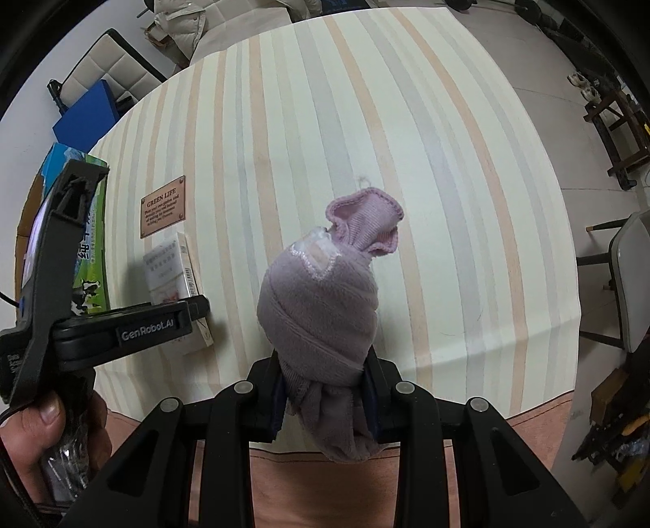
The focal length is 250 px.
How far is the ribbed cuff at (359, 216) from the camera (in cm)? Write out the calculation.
True span ~ 2.7 cm
Edge pixels: (327, 206), (396, 229)
Apparent span = sqrt((396 - 327)**2 + (229 - 206)**2) = 73 px
Depth = focal length * true span / apparent span = 250 * 2.7 / 73 = 9.2 cm
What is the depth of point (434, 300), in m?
0.16
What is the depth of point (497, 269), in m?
0.15
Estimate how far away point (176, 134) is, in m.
0.21
